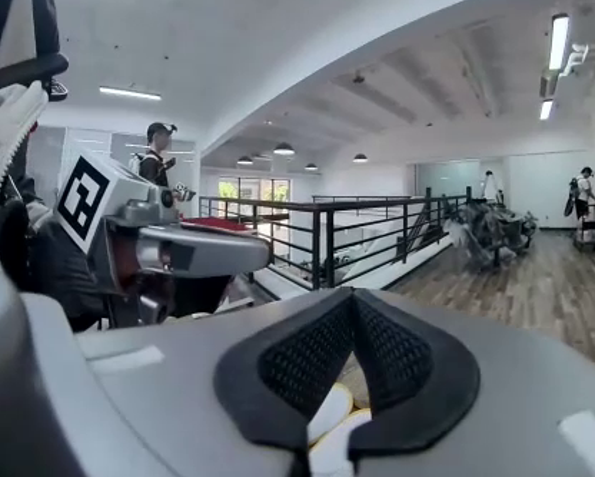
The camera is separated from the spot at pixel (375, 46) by 1.023 meters.
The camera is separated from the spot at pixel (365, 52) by 1.112 meters.
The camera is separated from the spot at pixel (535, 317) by 1.166 meters.
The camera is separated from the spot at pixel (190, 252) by 0.171 meters.
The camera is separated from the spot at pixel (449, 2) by 0.497 meters.
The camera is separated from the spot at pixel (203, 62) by 3.438 meters.
